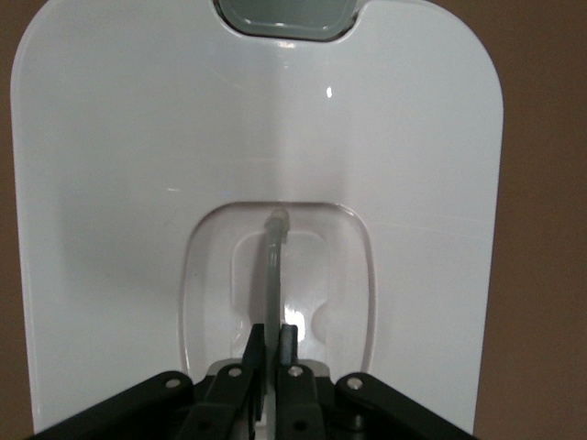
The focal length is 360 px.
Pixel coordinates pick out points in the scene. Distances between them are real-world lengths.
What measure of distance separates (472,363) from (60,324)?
22.3 cm

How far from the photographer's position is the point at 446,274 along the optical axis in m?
0.19

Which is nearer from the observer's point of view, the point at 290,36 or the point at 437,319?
the point at 290,36

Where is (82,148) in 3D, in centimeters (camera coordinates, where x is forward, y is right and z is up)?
(16.3, -9.9, 3.5)

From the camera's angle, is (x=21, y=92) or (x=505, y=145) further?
(x=505, y=145)

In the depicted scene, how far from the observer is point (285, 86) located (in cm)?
16.8

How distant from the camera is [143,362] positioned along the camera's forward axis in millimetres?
178

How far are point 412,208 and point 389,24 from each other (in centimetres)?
9.0

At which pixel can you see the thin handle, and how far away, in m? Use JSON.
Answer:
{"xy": [274, 252], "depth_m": 0.168}

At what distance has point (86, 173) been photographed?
16.4cm

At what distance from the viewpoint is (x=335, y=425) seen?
10.8cm

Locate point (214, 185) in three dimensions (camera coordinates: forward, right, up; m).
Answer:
(0.170, -0.039, 0.018)

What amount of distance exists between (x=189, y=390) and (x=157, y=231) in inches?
3.29

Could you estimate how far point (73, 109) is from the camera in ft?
0.53

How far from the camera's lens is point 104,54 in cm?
16.2

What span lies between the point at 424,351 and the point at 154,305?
146 millimetres

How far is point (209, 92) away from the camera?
0.17 meters
